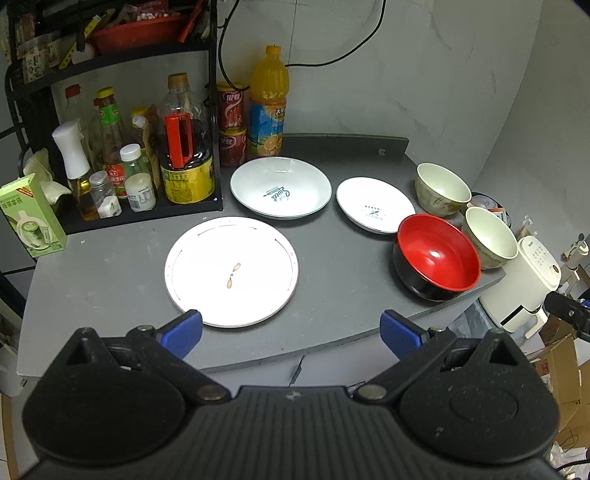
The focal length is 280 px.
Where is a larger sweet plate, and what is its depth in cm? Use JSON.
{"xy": [232, 268], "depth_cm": 41.2}
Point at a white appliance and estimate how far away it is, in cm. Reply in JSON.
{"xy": [513, 302], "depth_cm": 59.4}
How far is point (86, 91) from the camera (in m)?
0.378
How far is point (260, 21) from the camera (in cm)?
41.5
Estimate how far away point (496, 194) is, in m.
0.933
